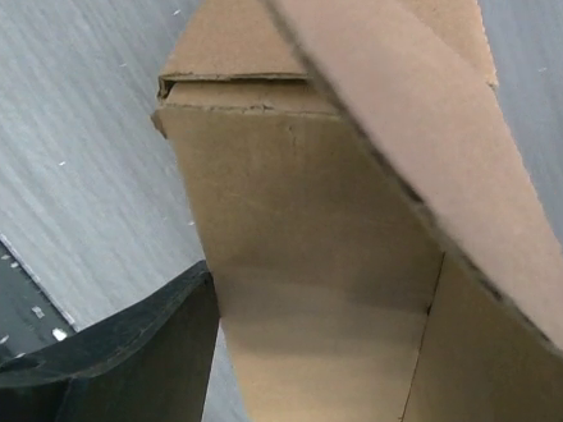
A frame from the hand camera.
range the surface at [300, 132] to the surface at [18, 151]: 29.2 cm
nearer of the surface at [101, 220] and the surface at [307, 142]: The surface at [307, 142]
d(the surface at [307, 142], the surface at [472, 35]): 5.0 cm
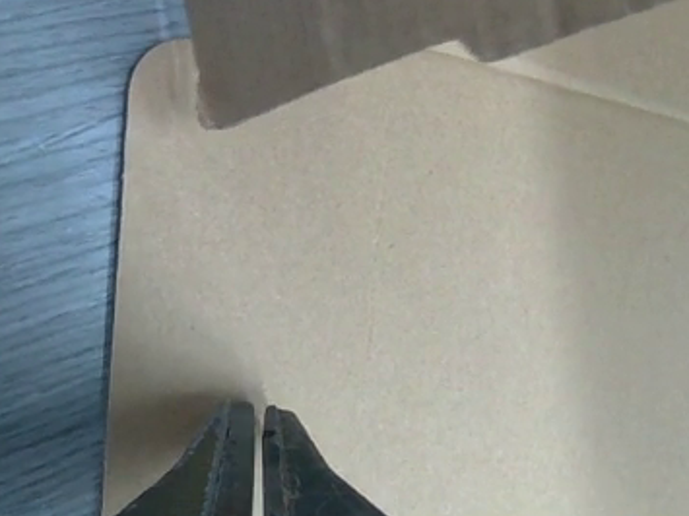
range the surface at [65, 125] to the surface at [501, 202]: 10.5 cm
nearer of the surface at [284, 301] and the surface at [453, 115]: The surface at [284, 301]
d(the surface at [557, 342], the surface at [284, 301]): 8.4 cm
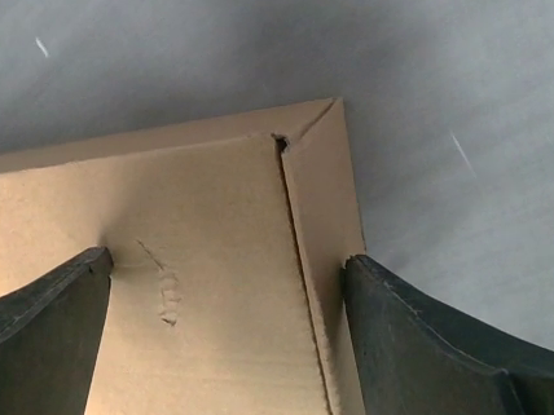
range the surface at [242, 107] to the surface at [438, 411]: 12.7 cm
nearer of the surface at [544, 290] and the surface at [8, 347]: The surface at [8, 347]
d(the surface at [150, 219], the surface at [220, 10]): 8.0 cm
